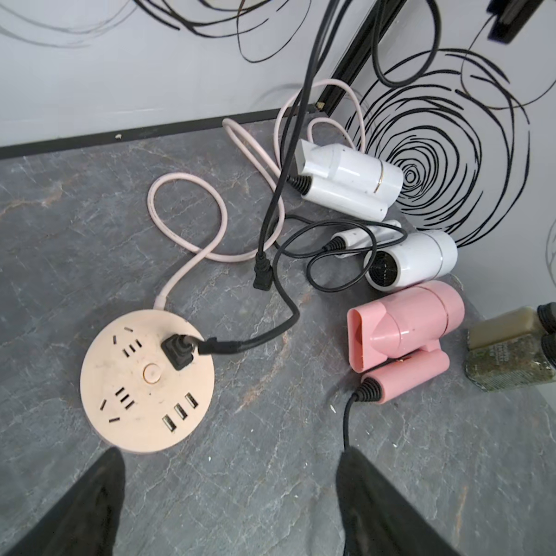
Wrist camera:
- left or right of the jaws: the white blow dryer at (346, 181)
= right
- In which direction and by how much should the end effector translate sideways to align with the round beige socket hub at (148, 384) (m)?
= left 0.069
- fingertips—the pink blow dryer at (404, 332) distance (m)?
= 0.308
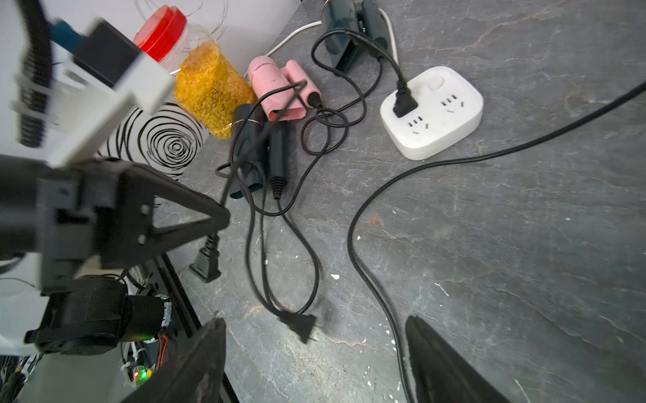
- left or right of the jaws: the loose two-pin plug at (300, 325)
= left
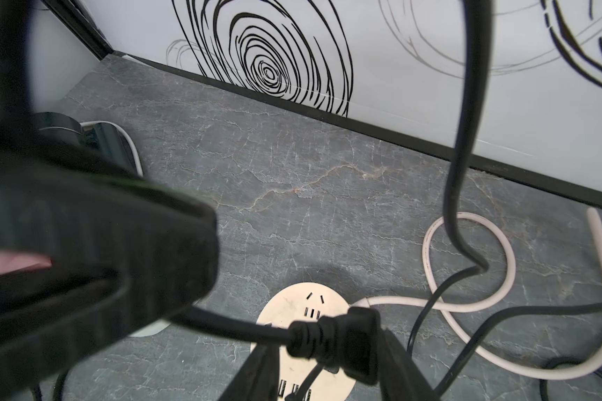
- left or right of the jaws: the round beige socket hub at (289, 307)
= left
